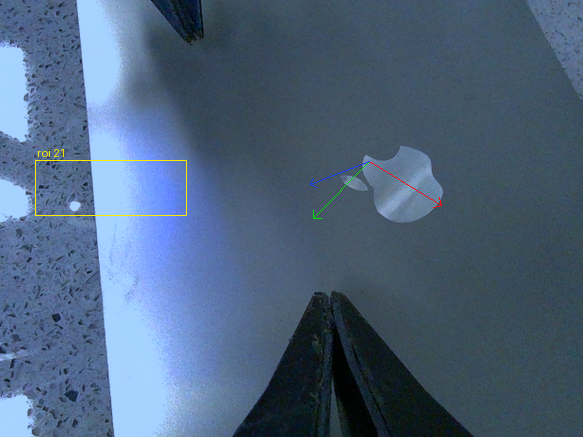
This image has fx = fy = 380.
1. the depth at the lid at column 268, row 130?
around 14.1cm
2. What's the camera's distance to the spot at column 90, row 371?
around 11.6cm
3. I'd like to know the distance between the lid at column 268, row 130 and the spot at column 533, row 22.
around 16.7cm
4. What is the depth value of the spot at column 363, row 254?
around 12.6cm
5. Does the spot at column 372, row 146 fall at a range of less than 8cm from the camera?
no
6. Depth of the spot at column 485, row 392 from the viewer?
around 11.6cm
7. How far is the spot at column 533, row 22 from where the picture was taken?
around 20.1cm
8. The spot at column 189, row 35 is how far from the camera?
around 13.4cm
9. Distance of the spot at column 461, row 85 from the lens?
around 16.9cm
